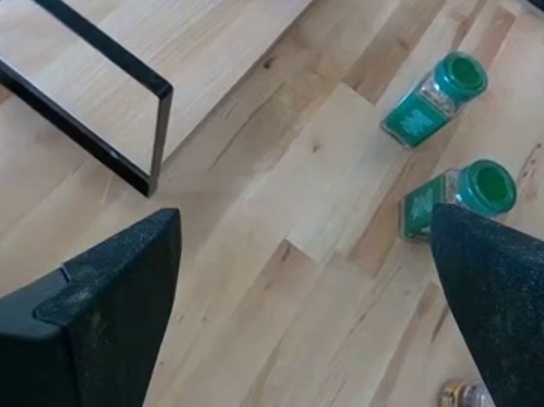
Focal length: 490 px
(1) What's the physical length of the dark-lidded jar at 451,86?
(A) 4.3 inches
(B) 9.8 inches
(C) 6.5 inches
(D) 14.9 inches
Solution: A
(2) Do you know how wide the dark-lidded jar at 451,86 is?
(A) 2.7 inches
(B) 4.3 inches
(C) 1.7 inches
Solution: C
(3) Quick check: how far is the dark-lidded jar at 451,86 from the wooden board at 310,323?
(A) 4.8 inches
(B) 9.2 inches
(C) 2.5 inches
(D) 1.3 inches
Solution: B
